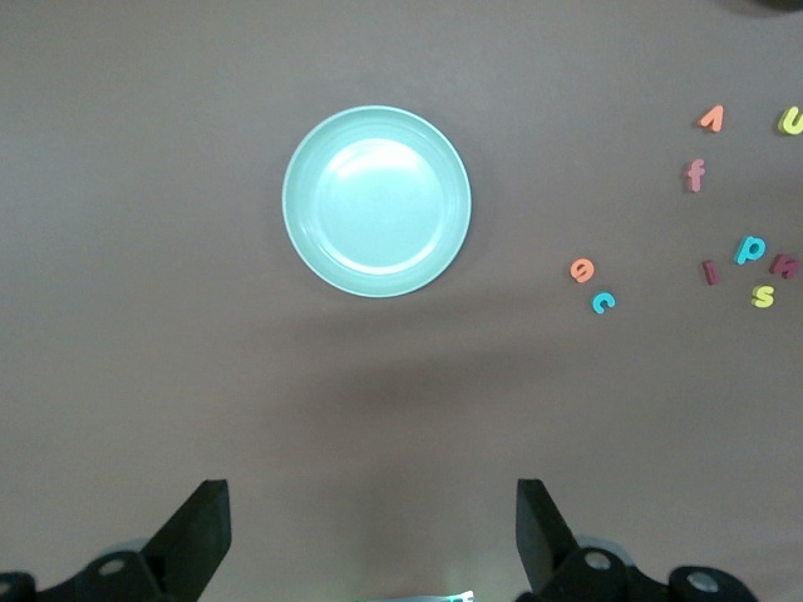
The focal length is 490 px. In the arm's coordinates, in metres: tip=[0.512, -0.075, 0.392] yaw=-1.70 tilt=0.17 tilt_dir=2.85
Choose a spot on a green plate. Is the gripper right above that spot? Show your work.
Green plate: pixel (378, 202)
Spot straight below the gripper: (405, 273)
Offset right in the picture ≈ -0.028 m
Offset up in the picture ≈ 0.076 m
Picture right, in the arm's axes = (cos(yaw), sin(yaw)) = (cos(-1.70), sin(-1.70)) = (-0.129, -0.992)
Picture up, in the arm's axes = (-sin(yaw), cos(yaw)) = (0.992, -0.129)
Move = offset right * picture right + offset up * picture up = -0.028 * (-0.129, -0.992) + 0.076 * (0.992, -0.129) = (0.079, 0.018) m
Target = tip + move = (0.512, -0.075) + (0.079, 0.018) = (0.591, -0.057) m
Length of the move = sqrt(0.079^2 + 0.018^2) = 0.081 m
Lined up (within 0.02 m)? 0.081 >= 0.02, so no
